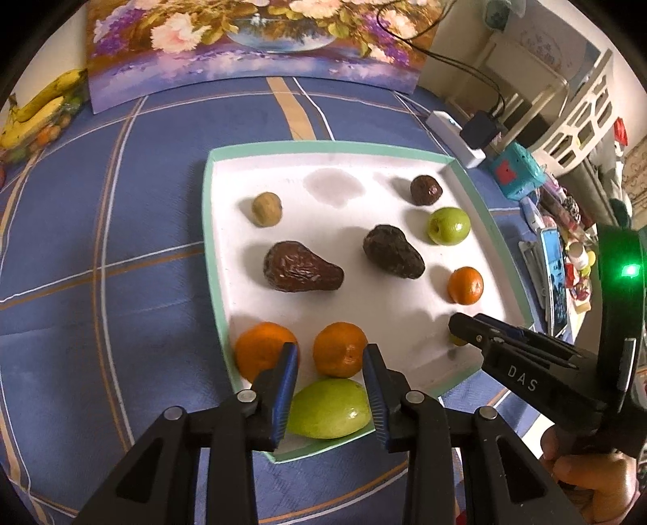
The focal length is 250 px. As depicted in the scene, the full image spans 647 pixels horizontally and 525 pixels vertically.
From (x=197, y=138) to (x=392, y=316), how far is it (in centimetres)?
25.6

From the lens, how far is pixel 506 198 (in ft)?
1.090

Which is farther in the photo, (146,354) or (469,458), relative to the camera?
(146,354)

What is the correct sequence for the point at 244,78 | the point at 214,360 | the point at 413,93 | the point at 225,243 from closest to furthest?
the point at 214,360
the point at 225,243
the point at 244,78
the point at 413,93

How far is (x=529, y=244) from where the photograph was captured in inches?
11.33

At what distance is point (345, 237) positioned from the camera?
20.3cm

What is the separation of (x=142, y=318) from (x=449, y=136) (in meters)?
0.467

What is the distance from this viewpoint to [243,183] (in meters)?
0.194

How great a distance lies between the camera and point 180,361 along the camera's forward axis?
0.138 m

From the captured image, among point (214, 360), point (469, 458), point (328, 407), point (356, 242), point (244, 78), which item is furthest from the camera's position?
point (244, 78)

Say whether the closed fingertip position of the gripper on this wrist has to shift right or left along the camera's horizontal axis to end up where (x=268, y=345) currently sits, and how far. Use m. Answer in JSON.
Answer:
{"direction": "left", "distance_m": 0.031}

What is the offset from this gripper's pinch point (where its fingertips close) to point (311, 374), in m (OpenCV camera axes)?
(-0.010, 0.026, 0.026)

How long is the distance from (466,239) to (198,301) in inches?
10.88

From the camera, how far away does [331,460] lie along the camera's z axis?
5.49 inches

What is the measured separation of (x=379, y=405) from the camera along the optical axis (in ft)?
0.251

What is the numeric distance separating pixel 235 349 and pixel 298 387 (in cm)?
4.9

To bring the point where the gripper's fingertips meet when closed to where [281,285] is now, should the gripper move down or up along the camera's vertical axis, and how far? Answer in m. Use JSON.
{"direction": "up", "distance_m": 0.034}

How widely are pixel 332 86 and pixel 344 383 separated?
41.3cm

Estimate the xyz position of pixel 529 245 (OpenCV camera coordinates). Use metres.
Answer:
(0.316, -0.060, 0.290)

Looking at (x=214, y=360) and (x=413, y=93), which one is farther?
(x=413, y=93)

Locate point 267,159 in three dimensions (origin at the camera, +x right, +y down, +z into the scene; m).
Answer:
(-0.054, -0.111, 0.197)

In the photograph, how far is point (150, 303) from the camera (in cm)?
14.4

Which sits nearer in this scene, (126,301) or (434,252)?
(126,301)

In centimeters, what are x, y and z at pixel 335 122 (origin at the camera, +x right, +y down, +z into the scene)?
(1.1, -19.9, 25.9)

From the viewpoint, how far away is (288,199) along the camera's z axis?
20.1cm

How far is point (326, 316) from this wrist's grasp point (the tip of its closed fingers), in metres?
0.046

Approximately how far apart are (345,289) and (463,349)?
125mm
